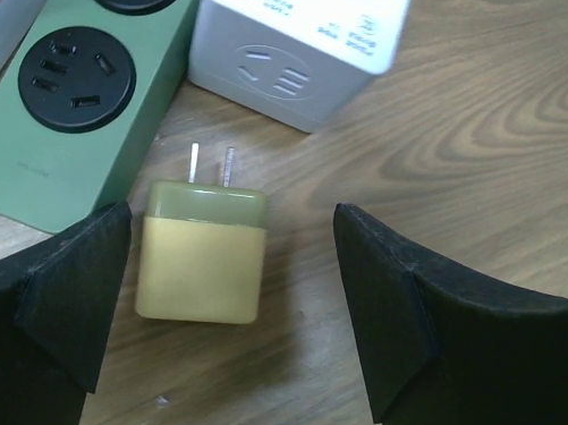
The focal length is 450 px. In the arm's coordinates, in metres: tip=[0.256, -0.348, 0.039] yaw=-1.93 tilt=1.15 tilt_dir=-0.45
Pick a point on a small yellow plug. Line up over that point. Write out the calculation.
Small yellow plug: pixel (204, 231)
Where the gripper would land: (231, 213)
Offset right in the picture ≈ -0.009 m
Offset up in the picture ≈ -0.005 m
Picture right, in the arm's axes = (cos(yaw), sin(yaw)) = (cos(-1.93), sin(-1.93)) = (-0.352, -0.936)
Picture up, in the arm's axes = (-sin(yaw), cos(yaw)) = (0.936, -0.352)
Move = offset right × picture right + offset up × picture up = -0.009 × (-0.352, -0.936) + (-0.005) × (0.936, -0.352) = (-0.002, 0.010) m
Goal = tip + move = (0.256, -0.348) + (-0.002, 0.010) = (0.254, -0.338) m
Distance to move = √((-0.002)² + 0.010²) = 0.010 m
Lined up before moving (within 0.02 m)? 0.010 < 0.02, so yes
